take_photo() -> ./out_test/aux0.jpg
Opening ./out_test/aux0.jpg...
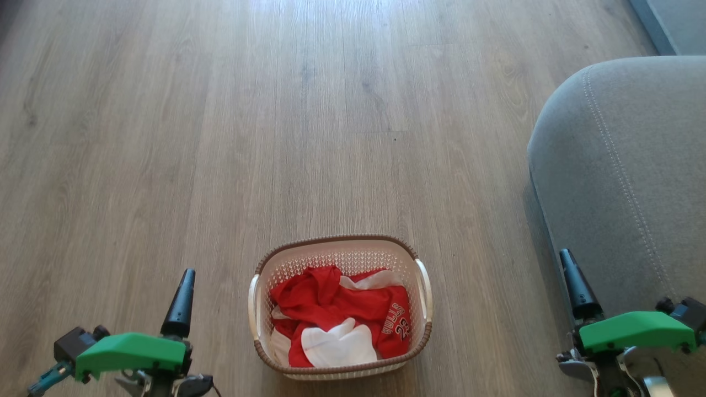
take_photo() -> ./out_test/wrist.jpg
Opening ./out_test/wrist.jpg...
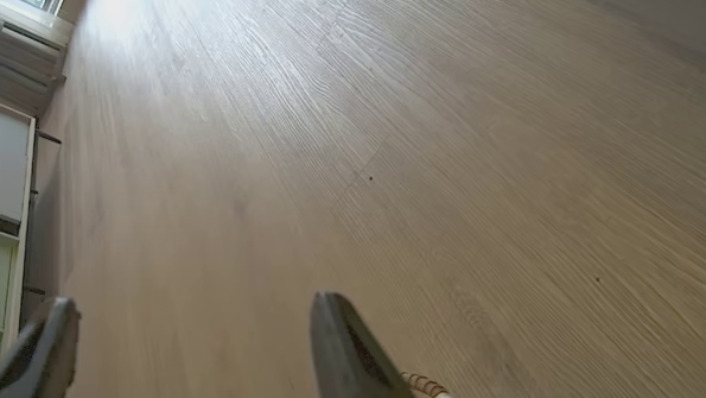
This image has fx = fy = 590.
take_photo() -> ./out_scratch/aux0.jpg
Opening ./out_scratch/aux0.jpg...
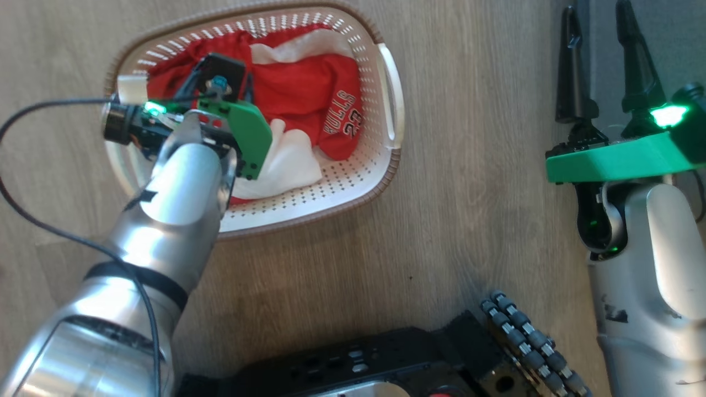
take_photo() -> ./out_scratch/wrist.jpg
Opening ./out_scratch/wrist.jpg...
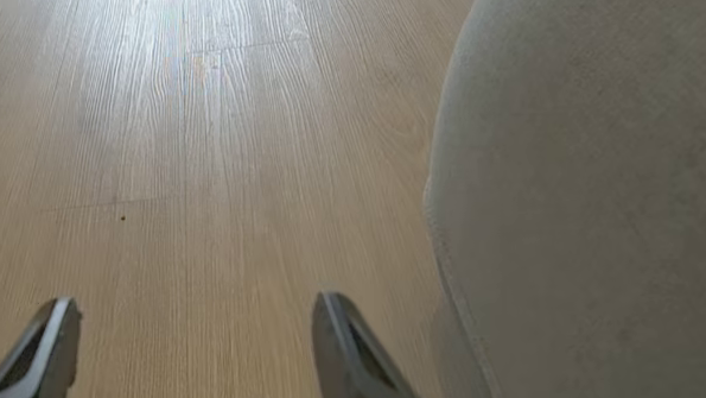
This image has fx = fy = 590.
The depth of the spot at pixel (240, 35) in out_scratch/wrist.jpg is 0.85 metres.
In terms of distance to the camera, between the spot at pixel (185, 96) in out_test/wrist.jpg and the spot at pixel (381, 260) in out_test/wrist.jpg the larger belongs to the spot at pixel (185, 96) in out_test/wrist.jpg.
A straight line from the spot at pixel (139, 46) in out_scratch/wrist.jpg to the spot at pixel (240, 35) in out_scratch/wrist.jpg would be 0.15 metres long.
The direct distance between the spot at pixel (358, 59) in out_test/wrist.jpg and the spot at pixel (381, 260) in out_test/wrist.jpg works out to 0.34 metres.
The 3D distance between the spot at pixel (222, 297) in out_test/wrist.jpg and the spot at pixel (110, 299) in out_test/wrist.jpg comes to 0.58 metres.
